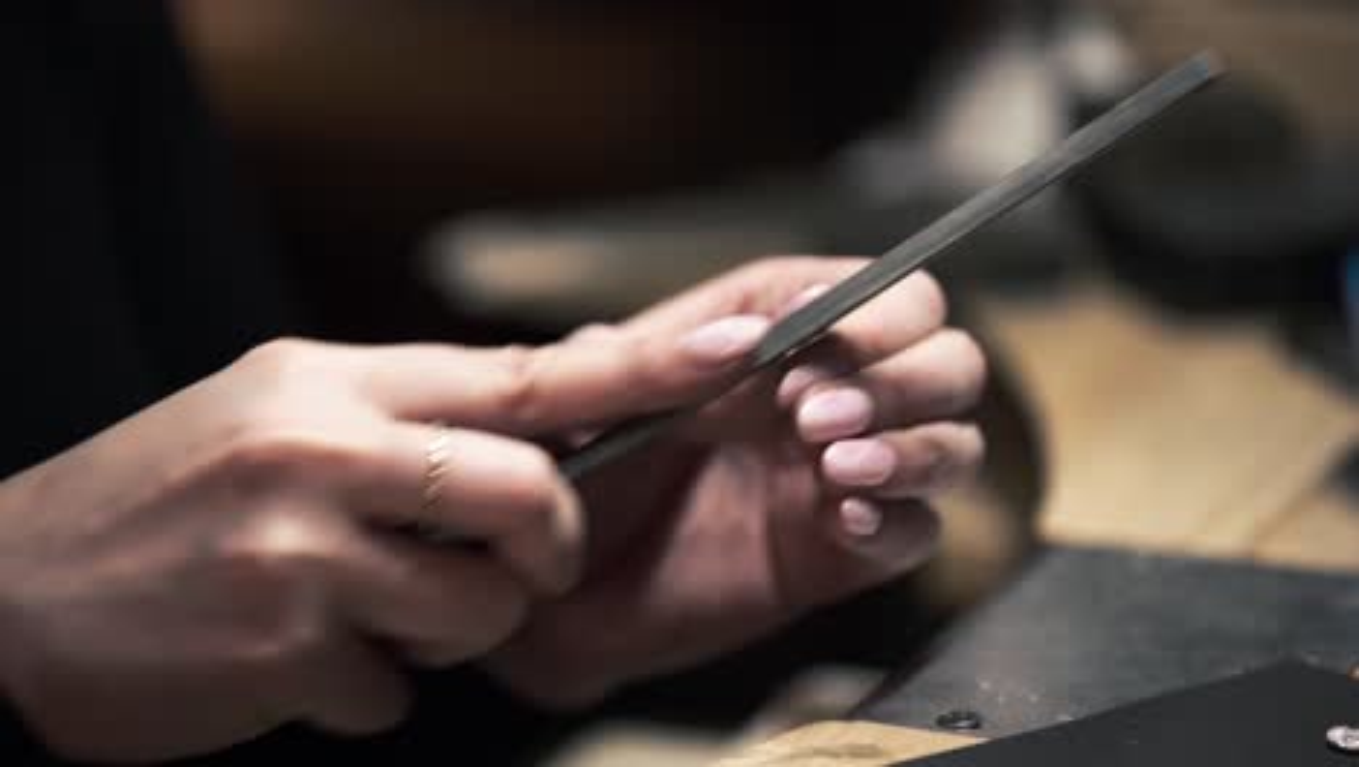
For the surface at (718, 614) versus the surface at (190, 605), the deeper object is the surface at (718, 614).
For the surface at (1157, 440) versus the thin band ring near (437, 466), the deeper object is the surface at (1157, 440).
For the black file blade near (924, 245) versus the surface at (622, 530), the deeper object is the surface at (622, 530).
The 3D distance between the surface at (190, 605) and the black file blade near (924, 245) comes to 0.17 metres.
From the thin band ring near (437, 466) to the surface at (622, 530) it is 0.15 metres.
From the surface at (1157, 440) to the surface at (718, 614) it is 0.20 metres.
